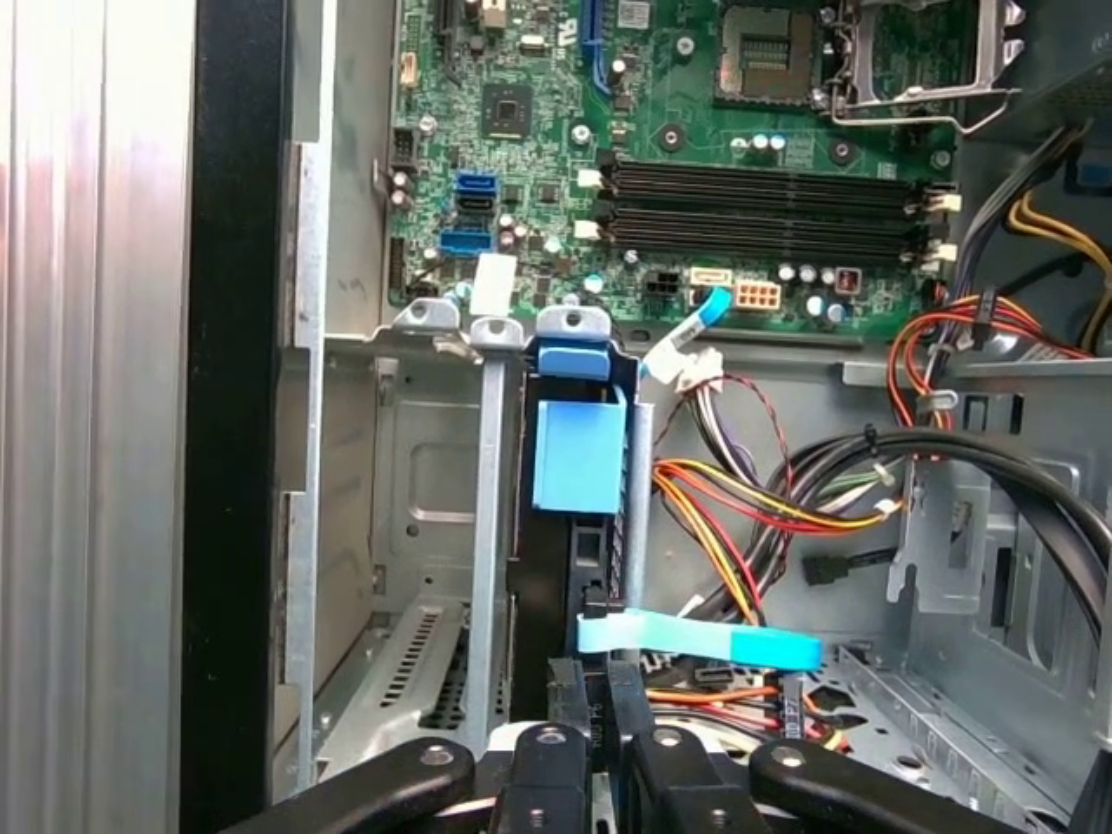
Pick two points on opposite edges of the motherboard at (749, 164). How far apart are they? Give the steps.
Physical size ≈ 24.1 cm
Edge pixels: (393, 146), (950, 175)
Apparent size = √((950 - 393)² + (175 - 146)²) = 558 px
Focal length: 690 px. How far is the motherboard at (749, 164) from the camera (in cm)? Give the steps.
Depth = focal length · physical size / apparent size = 690 · 24.1 / 558 = 29.8 cm
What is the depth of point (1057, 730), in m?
0.23
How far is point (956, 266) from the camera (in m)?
0.30
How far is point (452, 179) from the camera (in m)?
0.29
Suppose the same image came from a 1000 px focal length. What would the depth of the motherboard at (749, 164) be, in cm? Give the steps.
Depth = focal length · physical size / apparent size = 1000 · 24.1 / 558 = 43.2 cm
